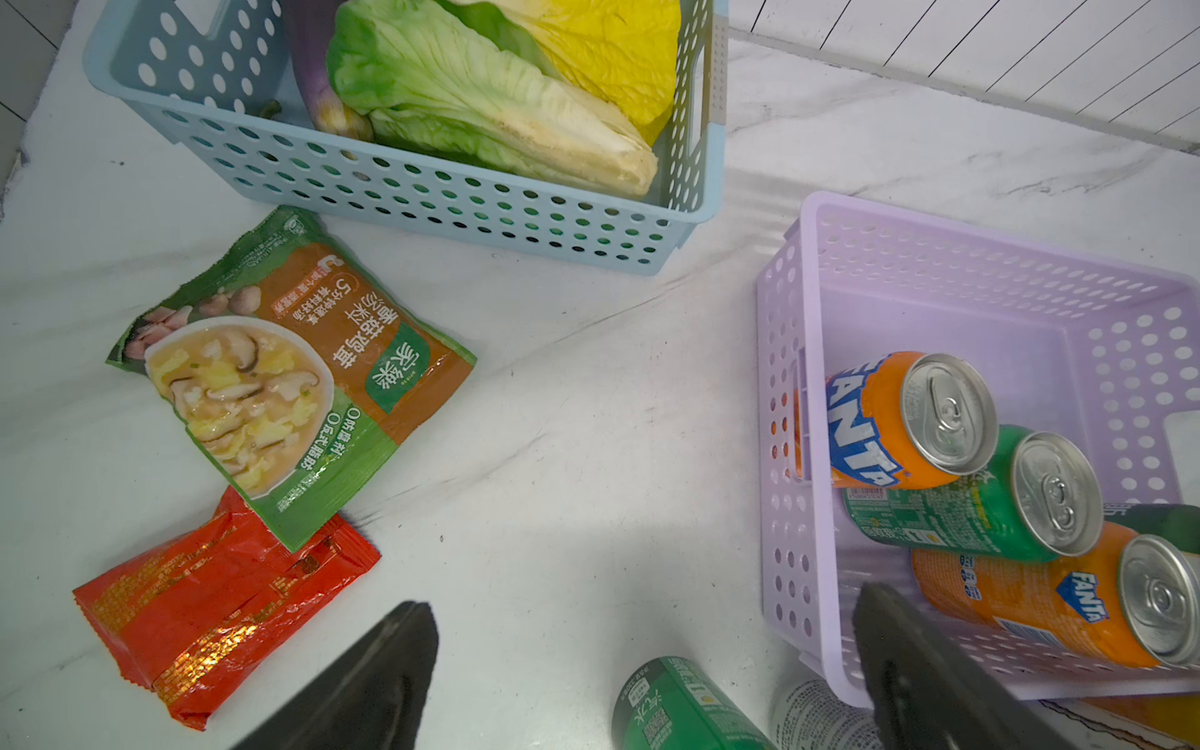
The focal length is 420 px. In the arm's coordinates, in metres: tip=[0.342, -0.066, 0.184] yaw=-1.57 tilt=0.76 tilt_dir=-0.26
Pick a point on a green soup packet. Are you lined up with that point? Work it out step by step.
Green soup packet: pixel (285, 370)
Where the gripper would land if lowered vertically: (553, 542)
Gap right in the picture ≈ -0.147 m
Gap up in the picture ≈ 0.086 m
Picture right, in the arm's axes = (cos(yaw), sin(yaw)) = (cos(-1.57), sin(-1.57)) = (0.001, -1.000)
Picture up, in the arm's axes = (-sin(yaw), cos(yaw)) = (1.000, 0.001)
Move = gap right · picture right + gap up · picture up = -0.147 · (0.001, -1.000) + 0.086 · (1.000, 0.001) = (0.086, 0.147) m
Target = tip + move = (0.342, -0.066) + (0.086, 0.147) = (0.428, 0.081) m
Length of the move = √(0.086² + 0.147²) = 0.170 m
Lined up (within 0.02 m)? 0.170 ≥ 0.02, so no
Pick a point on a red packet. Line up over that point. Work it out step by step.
Red packet: pixel (220, 604)
Where the gripper would land if lowered vertically: (553, 542)
Gap right in the picture ≈ -0.155 m
Gap up in the picture ≈ -0.020 m
Picture right, in the arm's axes = (cos(yaw), sin(yaw)) = (cos(-1.57), sin(-1.57)) = (0.001, -1.000)
Picture up, in the arm's axes = (-sin(yaw), cos(yaw)) = (1.000, 0.001)
Move = gap right · picture right + gap up · picture up = -0.155 · (0.001, -1.000) + (-0.020) · (1.000, 0.001) = (-0.020, 0.155) m
Target = tip + move = (0.342, -0.066) + (-0.020, 0.155) = (0.322, 0.089) m
Length of the move = √((-0.020)² + 0.155²) = 0.156 m
Lined up to begin with (within 0.02 m)? 0.156 ≥ 0.02, so no
